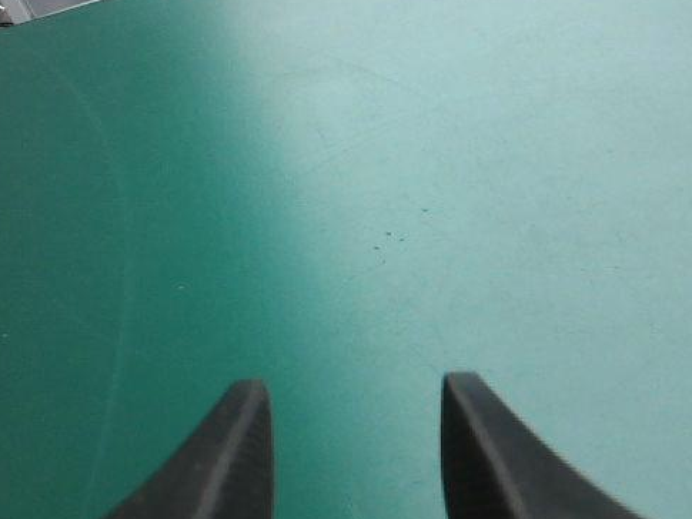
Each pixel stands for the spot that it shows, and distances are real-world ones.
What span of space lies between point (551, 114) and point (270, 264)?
0.725 feet

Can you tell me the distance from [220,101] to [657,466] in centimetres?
41.0

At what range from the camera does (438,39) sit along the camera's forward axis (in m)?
0.571

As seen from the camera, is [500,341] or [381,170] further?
[381,170]

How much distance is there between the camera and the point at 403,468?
348 millimetres

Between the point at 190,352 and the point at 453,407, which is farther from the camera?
the point at 190,352

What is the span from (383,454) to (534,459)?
27.6 centimetres

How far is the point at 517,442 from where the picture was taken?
92mm

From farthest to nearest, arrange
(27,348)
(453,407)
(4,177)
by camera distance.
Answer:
(4,177) → (27,348) → (453,407)

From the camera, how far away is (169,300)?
444 mm

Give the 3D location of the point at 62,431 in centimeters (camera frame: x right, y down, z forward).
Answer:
(-15.7, 9.5, 39.7)

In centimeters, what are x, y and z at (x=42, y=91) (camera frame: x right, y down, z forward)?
(-26.8, -14.8, 62.4)

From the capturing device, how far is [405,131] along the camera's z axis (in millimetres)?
505

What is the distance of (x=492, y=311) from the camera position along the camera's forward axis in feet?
1.296

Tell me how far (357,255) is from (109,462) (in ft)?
0.598

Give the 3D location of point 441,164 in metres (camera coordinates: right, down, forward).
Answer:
(0.065, -0.065, 0.477)

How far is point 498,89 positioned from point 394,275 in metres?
0.184

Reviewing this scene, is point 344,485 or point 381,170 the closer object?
point 344,485

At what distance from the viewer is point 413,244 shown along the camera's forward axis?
1.433 feet

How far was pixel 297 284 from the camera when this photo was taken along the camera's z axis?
1.420 feet

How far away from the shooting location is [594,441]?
0.339 meters

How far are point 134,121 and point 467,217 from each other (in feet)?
0.955

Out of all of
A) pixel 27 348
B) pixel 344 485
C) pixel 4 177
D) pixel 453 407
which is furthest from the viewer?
pixel 4 177
